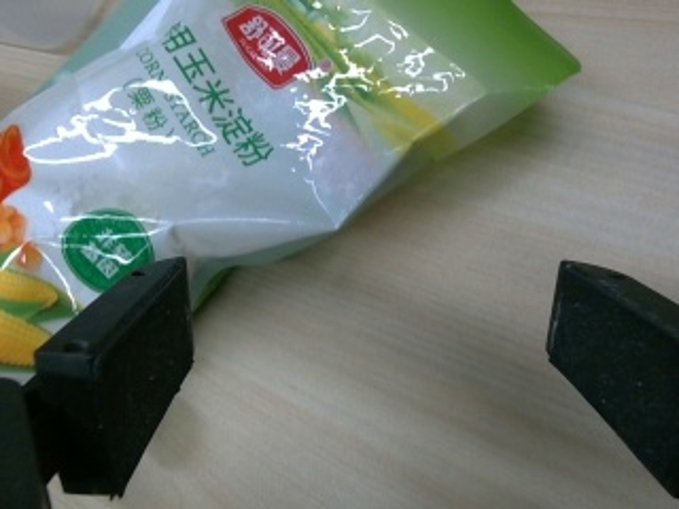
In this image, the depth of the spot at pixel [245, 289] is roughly 6.6 inches.
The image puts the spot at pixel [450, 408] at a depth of 5.4 inches.
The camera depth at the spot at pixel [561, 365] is 3.7 inches.
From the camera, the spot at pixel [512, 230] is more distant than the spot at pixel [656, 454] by 2.9 inches.
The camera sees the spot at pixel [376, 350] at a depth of 5.8 inches.
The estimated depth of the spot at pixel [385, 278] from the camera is 6.0 inches.
